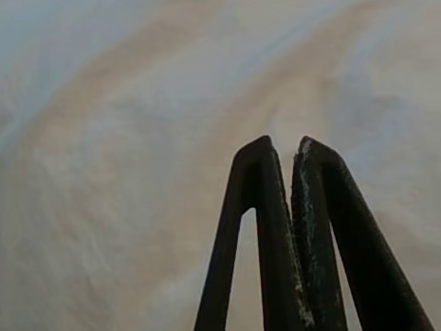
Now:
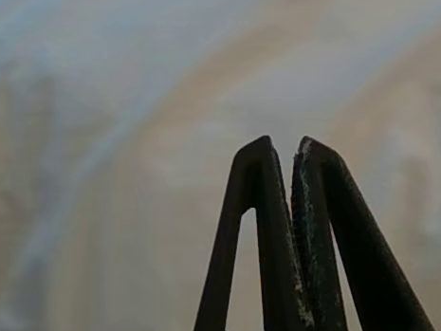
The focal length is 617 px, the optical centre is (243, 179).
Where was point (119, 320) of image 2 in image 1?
[15, 315]
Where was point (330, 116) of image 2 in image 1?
[216, 112]
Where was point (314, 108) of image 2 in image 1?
[200, 105]
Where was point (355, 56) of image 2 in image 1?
[245, 53]
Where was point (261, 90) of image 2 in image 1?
[152, 87]
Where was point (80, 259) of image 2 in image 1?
out of view
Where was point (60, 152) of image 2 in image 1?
out of view
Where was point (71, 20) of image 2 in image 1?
out of view
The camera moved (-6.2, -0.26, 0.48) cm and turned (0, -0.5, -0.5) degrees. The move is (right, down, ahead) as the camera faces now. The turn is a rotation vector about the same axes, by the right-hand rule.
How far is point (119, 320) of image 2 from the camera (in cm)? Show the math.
In image 1: (15, 315)
Lens distortion: small
Without the rotation = (15, 315) rotated by (0, 0.5, 0.5) degrees = (20, 313)
Shift in x = 20 − 119 = -99 px
Pixels from centre = 20 − 243 = -223 px
Depth = (focal length × move right − pixels from centre × move ahead) / shift = (617 × (-6.2) − (-223) × 0.48) / (-99) = (-3825.4 − (-107.04)) / (-99) = -3718.36 / (-99) = 37.6 cm
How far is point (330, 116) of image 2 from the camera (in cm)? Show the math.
In image 1: (216, 112)
Lens distortion: small
Without the rotation = (216, 112) rotated by (0, 0.5, 0.5) degrees = (222, 112)
Shift in x = 222 − 330 = -108 px
Pixels from centre = 222 − 243 = -21 px
Depth = (focal length × move right − pixels from centre × move ahead) / shift = (617 × (-6.2) − (-21) × 0.48) / (-108) = (-3825.4 − (-10.08)) / (-108) = -3815.32 / (-108) = 35.3 cm
